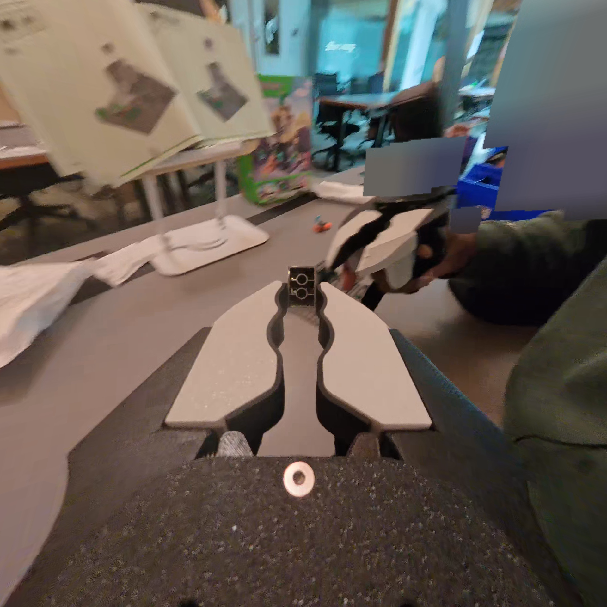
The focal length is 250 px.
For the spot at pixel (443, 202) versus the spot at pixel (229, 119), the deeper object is the spot at pixel (229, 119).
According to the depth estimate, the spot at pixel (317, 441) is 25.3 cm from the camera.
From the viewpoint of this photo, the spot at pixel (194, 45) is 40.6 cm away.
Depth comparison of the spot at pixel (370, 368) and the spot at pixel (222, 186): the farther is the spot at pixel (222, 186).
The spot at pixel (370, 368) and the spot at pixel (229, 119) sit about 54.0 cm from each other.
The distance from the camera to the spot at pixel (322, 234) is 58.2 cm.
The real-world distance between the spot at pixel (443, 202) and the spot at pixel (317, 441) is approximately 25.3 cm.
